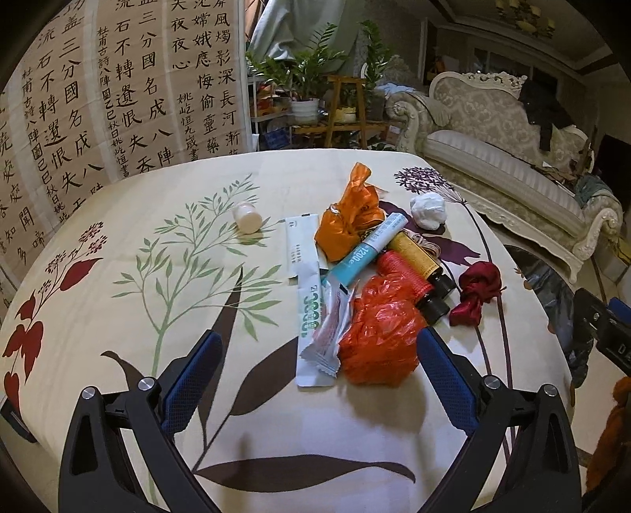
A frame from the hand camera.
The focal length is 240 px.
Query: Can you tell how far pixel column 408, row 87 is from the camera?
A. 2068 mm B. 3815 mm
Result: A. 2068 mm
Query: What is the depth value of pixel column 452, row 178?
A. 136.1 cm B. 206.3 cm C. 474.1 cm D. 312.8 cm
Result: A. 136.1 cm
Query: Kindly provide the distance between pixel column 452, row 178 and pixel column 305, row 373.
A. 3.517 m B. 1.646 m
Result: B. 1.646 m
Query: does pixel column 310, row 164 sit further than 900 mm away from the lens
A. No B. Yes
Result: A. No
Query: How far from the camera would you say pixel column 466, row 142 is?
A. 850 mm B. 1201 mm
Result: B. 1201 mm
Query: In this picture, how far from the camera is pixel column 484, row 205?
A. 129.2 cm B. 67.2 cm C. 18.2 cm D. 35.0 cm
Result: A. 129.2 cm
